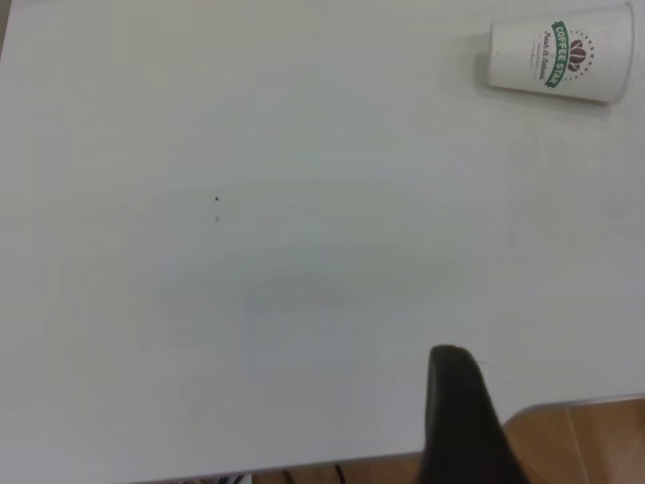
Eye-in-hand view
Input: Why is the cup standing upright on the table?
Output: It isn't upright; the cup is lying on its side.
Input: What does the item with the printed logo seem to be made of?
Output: It seems to be made of paper.
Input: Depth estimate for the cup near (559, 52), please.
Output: 20.9 inches
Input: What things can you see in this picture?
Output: A cup lying on a white tabletop, a dark gripper finger at the bottom, and some brown wood-like surface past the table's edge.
